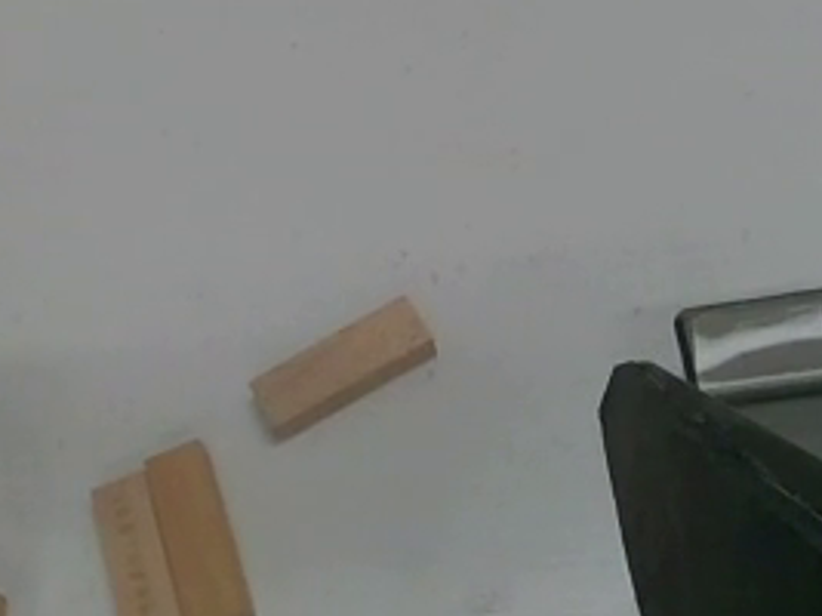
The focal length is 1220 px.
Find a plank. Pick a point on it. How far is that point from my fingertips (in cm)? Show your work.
Where the fingertips would meet: pixel (252, 393), depth ≈ 14.9 cm
Plank: pixel (389, 343), depth ≈ 49.5 cm
Forward = object depth − fingertip depth = 49.5 − 14.9 = 34.6 cm
Right of the fingertips ≈ 4.3 cm
Down from the fingertips ≈ 2.4 cm
Distance = √(forward² + right² + down²) = √(34.6² + 4.3² + 2.4²) = 34.9 cm
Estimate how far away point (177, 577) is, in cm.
46.4
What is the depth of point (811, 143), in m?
0.509
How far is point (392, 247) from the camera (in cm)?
53.3
